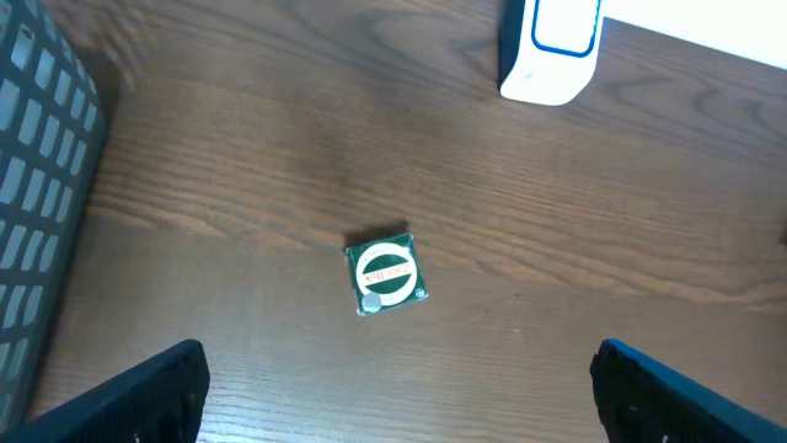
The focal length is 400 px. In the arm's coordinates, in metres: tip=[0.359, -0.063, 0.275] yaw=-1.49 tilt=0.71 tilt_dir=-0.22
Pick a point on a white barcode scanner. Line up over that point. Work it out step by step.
White barcode scanner: at (550, 30)
Spot straight below the gripper: (318, 324)
Offset right in the image ≈ 0.209 m
Offset up in the image ≈ 0.289 m
Image right, in the arm's axes = (cos(yaw), sin(yaw)) = (cos(-1.49), sin(-1.49)) = (0.081, -0.997)
Image up, in the arm's axes = (-sin(yaw), cos(yaw)) = (0.997, 0.081)
Move = offset right × image right + offset up × image up = 0.209 × (0.081, -0.997) + 0.289 × (0.997, 0.081) = (0.305, -0.185) m
Goal = tip + move = (0.359, -0.063) + (0.305, -0.185) = (0.664, -0.248) m
Distance to move = √(0.305² + (-0.185)²) = 0.357 m
Already lined up (within 0.02 m)? 0.357 ≥ 0.02, so no
